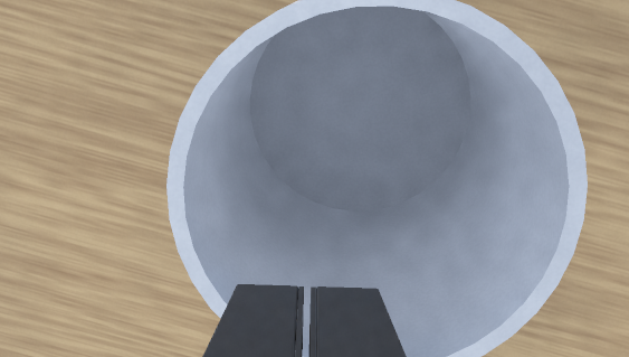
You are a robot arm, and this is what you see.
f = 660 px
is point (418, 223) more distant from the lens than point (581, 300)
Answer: No.
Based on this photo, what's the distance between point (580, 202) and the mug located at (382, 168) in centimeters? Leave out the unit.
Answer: 9.3
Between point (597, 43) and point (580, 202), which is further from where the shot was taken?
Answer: point (597, 43)
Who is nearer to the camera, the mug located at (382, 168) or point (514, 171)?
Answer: point (514, 171)
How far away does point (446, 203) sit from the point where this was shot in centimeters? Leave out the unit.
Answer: 18.2
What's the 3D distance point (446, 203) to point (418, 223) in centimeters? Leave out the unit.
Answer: 0.9
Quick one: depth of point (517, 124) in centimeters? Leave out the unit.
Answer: 14.1
